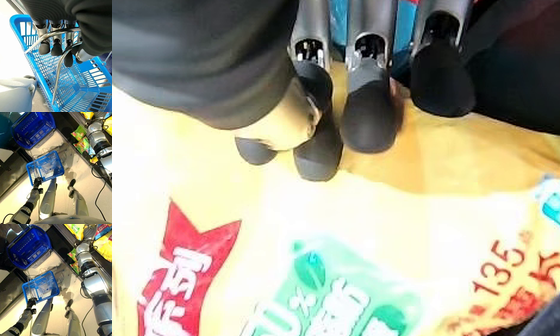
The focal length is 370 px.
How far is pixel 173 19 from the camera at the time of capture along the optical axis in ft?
0.16

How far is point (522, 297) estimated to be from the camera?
11.8cm

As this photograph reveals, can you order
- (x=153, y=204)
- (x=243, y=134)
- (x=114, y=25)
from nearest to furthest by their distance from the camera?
(x=114, y=25)
(x=243, y=134)
(x=153, y=204)

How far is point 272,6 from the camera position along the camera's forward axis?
60 millimetres

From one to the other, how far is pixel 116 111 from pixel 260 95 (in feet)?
0.31

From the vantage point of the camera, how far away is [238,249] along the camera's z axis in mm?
127

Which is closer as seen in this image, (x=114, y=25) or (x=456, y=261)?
(x=114, y=25)

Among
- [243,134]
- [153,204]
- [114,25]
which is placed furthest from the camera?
[153,204]

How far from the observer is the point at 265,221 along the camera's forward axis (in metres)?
0.13

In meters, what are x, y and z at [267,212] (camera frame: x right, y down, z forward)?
(-0.023, 0.015, 0.126)

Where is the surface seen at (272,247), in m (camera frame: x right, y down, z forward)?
(-0.021, 0.026, 0.124)

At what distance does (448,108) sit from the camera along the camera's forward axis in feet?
0.36

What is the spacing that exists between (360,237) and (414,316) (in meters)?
0.03

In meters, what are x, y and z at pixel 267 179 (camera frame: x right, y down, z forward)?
(-0.024, 0.004, 0.128)

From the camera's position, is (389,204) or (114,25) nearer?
(114,25)

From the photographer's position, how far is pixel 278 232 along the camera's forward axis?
0.407 feet

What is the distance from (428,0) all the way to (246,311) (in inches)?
4.57

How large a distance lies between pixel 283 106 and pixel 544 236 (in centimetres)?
8.4

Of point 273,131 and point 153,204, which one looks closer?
point 273,131

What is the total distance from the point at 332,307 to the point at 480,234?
0.05m

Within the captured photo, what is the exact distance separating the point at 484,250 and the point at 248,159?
7.6cm

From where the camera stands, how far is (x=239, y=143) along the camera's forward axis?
11.1 centimetres

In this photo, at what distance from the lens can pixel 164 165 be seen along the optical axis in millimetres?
135
